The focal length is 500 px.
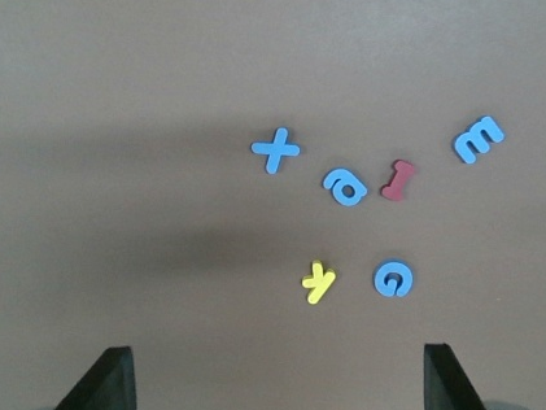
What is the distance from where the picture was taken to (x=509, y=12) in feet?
1.177

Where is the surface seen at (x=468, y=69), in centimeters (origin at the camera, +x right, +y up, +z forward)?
(15.2, 10.5, 37.3)

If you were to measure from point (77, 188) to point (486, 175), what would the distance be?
1.100 feet

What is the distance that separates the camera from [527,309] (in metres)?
0.424

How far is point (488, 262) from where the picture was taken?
41.5 cm

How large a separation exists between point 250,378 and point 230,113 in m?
0.236

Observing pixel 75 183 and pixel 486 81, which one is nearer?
pixel 486 81

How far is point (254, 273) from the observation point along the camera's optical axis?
0.433 metres

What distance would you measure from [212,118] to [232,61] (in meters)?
0.048

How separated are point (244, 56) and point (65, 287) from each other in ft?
0.819

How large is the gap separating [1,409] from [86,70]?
12.61 inches

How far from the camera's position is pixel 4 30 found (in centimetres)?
39.3

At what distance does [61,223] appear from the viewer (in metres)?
0.433

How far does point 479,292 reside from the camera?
423 mm

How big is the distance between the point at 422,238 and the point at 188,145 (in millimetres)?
206

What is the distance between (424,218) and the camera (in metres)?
0.409

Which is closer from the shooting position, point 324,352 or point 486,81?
point 486,81

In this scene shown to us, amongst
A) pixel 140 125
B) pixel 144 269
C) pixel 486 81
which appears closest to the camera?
pixel 486 81

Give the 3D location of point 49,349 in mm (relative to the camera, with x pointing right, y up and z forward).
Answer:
(-196, -127, 467)

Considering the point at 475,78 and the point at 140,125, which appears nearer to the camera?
the point at 475,78

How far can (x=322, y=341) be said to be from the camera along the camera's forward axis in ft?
1.465

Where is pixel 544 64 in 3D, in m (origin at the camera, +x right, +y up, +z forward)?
(0.211, 0.109, 0.367)

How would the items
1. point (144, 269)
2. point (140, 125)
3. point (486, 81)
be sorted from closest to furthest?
point (486, 81)
point (140, 125)
point (144, 269)
